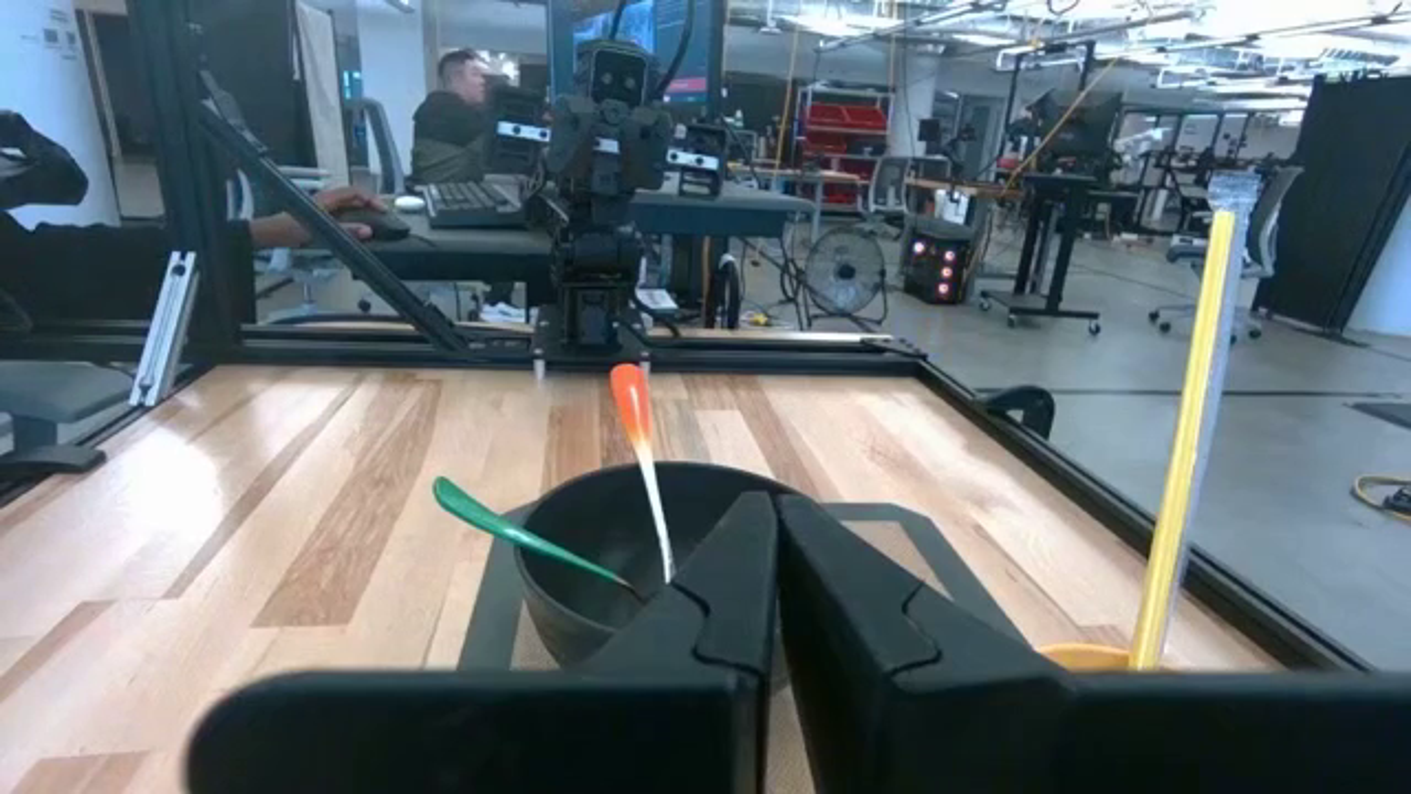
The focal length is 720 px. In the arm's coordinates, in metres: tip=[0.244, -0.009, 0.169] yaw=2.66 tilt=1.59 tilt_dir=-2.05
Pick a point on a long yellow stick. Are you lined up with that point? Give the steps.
Long yellow stick: pixel (1158, 592)
Where the gripper would land, going straight down: below the image
Error right in the image ≈ 0.131 m
Error up in the image ≈ 0.090 m
Image right, in the arm's axes = (cos(yaw), sin(yaw)) = (cos(2.66), sin(2.66)) = (-0.886, 0.463)
Image up, in the arm's axes = (-sin(yaw), cos(yaw)) = (-0.463, -0.886)
Move = error right × image right + error up × image up = 0.131 × (-0.886, 0.463) + 0.090 × (-0.463, -0.886) = (-0.158, -0.019) m
Goal = tip + move = (0.244, -0.009) + (-0.158, -0.019) = (0.086, -0.028) m
Length of the move = √((-0.158)² + (-0.019)²) = 0.159 m
Lined up (within 0.02 m)? 0.159 ≥ 0.02, so no
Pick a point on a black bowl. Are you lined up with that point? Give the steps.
Black bowl: pixel (589, 514)
Where the gripper would land, going straight down: below the image
Error right in the image ≈ -0.062 m
Error up in the image ≈ 0.231 m
Image right, in the arm's axes = (cos(yaw), sin(yaw)) = (cos(2.66), sin(2.66)) = (-0.886, 0.463)
Image up, in the arm's axes = (-sin(yaw), cos(yaw)) = (-0.463, -0.886)
Move = error right × image right + error up × image up = -0.062 × (-0.886, 0.463) + 0.231 × (-0.463, -0.886) = (-0.052, -0.233) m
Goal = tip + move = (0.244, -0.009) + (-0.052, -0.233) = (0.192, -0.242) m
Length of the move = √((-0.052)² + (-0.233)²) = 0.239 m
Lined up (within 0.02 m)? 0.239 ≥ 0.02, so no
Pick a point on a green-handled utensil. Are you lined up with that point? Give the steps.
Green-handled utensil: pixel (501, 530)
Where the gripper would land, going straight down: below the image
Error right in the image ≈ -0.091 m
Error up in the image ≈ 0.171 m
Image right, in the arm's axes = (cos(yaw), sin(yaw)) = (cos(2.66), sin(2.66)) = (-0.886, 0.463)
Image up, in the arm's axes = (-sin(yaw), cos(yaw)) = (-0.463, -0.886)
Move = error right × image right + error up × image up = -0.091 × (-0.886, 0.463) + 0.171 × (-0.463, -0.886) = (0.001, -0.194) m
Goal = tip + move = (0.244, -0.009) + (0.001, -0.194) = (0.245, -0.203) m
Length of the move = √(0.001² + (-0.194)²) = 0.194 m
Lined up (within 0.02 m)? 0.194 ≥ 0.02, so no
